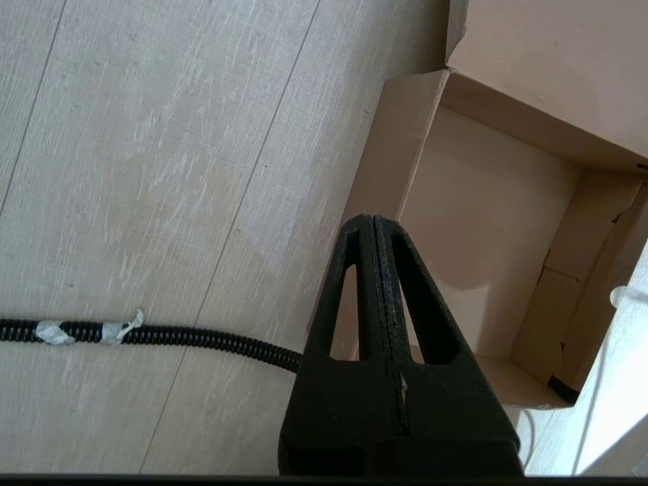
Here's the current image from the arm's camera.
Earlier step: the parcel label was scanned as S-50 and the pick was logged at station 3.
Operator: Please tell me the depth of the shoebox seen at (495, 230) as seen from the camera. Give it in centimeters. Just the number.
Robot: 57.3
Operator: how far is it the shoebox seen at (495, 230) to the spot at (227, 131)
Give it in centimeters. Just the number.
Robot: 35.9
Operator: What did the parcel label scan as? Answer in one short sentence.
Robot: The parcel label scanned as S-50.
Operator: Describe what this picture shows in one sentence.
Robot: A black gripper points over a pale wood-look floor, with an open, empty cardboard box on the right and a black ribbed tube on the left.
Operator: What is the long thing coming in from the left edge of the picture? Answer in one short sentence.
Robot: It is a black ribbed tube or coiled cable with bits of whitish tape on it.
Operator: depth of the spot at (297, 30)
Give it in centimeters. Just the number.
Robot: 45.4
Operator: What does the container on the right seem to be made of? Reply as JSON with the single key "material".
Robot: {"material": "cardboard"}
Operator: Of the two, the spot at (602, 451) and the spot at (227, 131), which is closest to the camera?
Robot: spot at (227, 131)
